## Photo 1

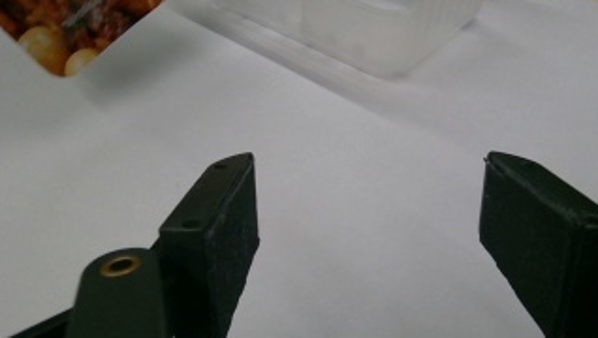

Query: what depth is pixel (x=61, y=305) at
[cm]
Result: About 18.2cm
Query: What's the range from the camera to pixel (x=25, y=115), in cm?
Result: About 27.3cm
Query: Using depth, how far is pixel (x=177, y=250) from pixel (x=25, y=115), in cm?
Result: About 25.9cm
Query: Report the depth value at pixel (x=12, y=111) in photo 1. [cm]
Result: About 27.7cm
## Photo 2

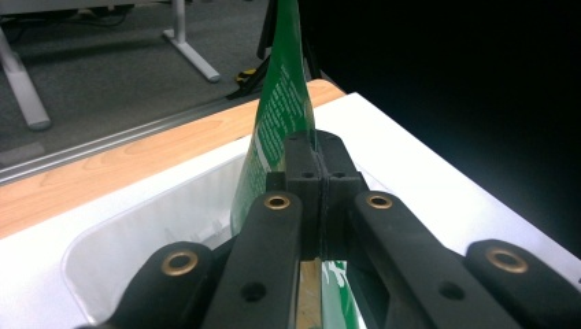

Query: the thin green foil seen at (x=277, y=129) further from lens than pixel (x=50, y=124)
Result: No
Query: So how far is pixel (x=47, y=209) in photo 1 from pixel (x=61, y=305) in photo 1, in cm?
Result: About 5.9cm
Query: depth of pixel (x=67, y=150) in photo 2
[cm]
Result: About 109.6cm
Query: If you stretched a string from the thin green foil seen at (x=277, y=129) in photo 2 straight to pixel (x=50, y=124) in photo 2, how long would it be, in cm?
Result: About 138.6cm
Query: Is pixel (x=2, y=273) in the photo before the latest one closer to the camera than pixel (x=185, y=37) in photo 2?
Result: Yes
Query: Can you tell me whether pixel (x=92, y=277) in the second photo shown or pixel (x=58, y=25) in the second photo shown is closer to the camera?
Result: Pixel (x=92, y=277) in the second photo shown
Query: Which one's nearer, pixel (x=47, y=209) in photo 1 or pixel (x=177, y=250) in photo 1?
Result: Pixel (x=177, y=250) in photo 1
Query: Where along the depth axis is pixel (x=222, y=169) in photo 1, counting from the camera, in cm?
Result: About 9.3cm
